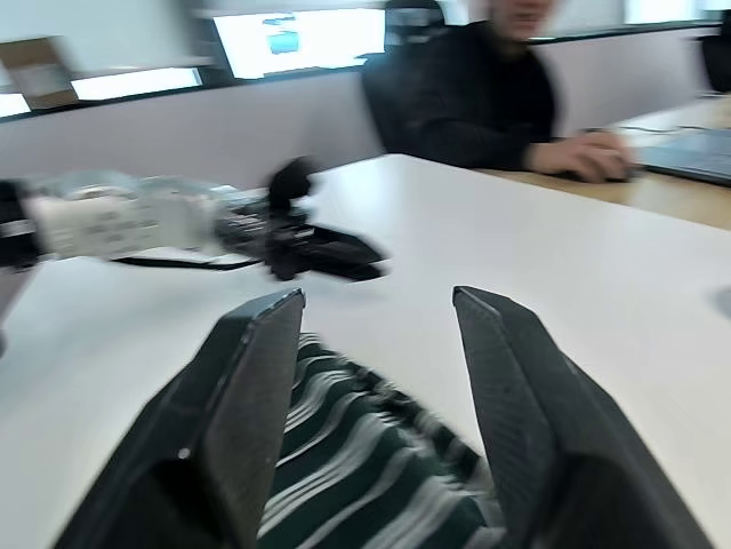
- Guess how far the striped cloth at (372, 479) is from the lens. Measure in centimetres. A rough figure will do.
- 18 centimetres, roughly.
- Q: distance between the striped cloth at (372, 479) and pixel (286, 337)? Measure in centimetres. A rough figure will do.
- Around 12 centimetres.
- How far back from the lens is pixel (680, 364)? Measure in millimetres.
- That's 219 millimetres.
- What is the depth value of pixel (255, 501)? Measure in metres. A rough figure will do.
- 0.07 metres.
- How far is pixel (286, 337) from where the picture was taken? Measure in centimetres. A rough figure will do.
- It's about 9 centimetres away.
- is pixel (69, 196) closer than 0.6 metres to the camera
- yes
